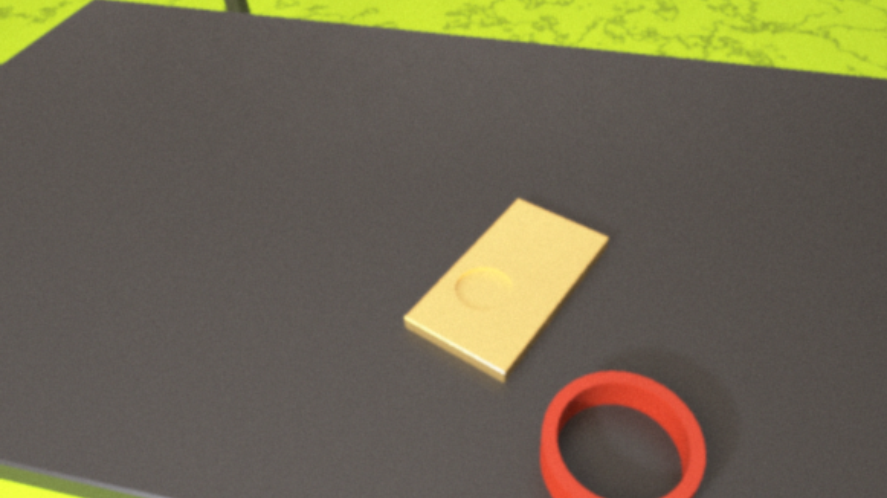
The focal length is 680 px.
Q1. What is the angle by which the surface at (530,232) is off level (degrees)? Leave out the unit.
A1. 0

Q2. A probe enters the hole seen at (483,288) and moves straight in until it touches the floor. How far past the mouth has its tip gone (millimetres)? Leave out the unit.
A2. 3

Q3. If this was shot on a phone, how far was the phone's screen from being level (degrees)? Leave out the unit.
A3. 44

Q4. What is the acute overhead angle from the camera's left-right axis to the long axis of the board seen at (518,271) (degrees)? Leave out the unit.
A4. 53

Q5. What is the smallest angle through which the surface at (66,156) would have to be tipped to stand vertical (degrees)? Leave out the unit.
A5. 90

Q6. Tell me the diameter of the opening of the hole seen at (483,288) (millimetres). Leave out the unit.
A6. 41

